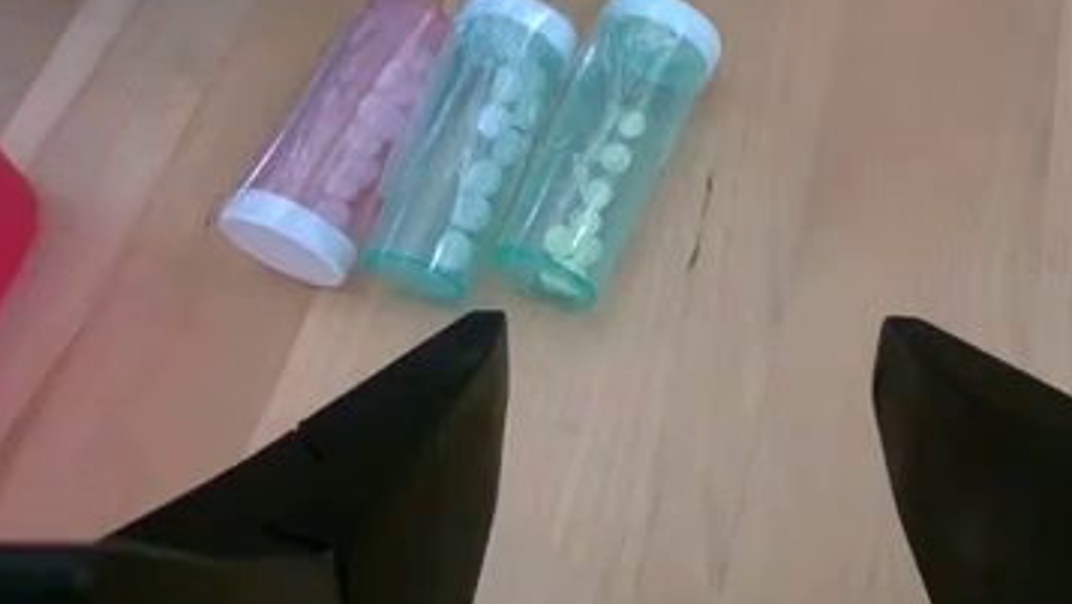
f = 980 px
Operator: Starting at the teal-tinted bottle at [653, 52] in the picture, would you move down or up to reach the pale round cap at [280, 232]?
A. up B. down
Robot: B
Operator: When the teal-tinted bottle is moved to the pale round cap at [280, 232], does it go right or left in the photo?
A. left B. right
Robot: A
Operator: In terms of width, is the teal-tinted bottle larger than 5 centimeters?
A. No B. Yes
Robot: A
